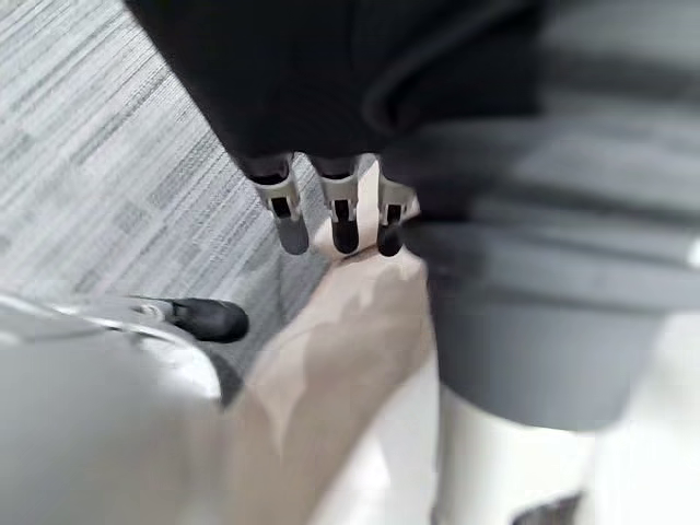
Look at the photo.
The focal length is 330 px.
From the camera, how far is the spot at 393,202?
Looks like 14.6 cm.
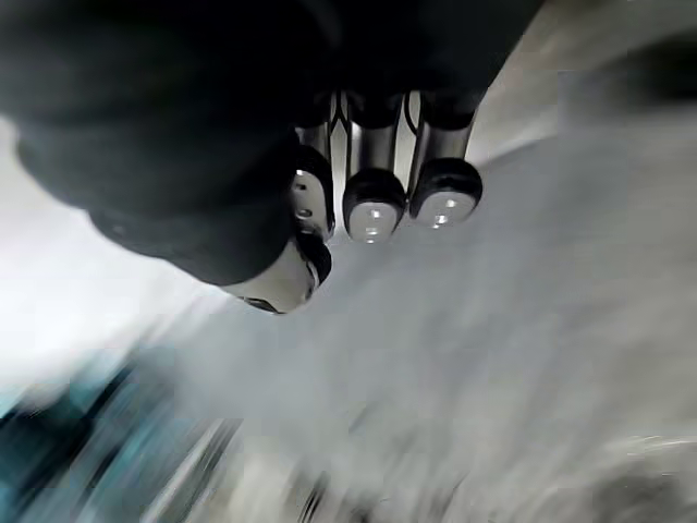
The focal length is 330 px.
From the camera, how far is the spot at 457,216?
Looks like 11.3 cm.
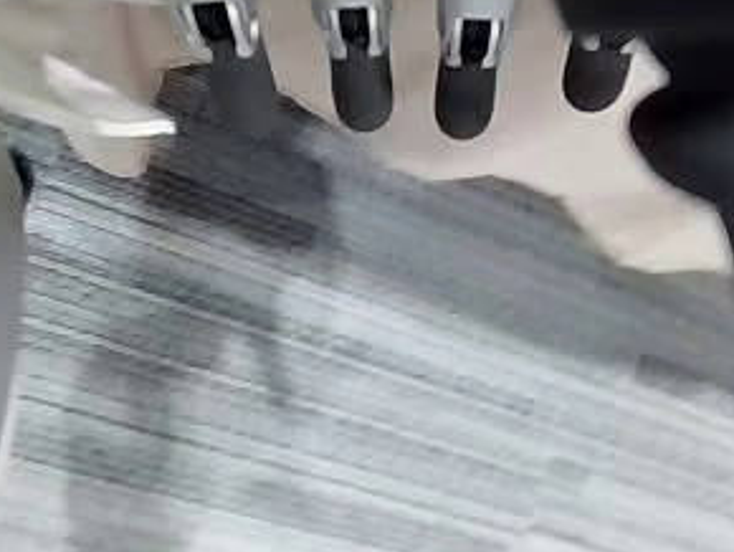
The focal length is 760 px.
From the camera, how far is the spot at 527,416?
Looks like 68.5 cm.
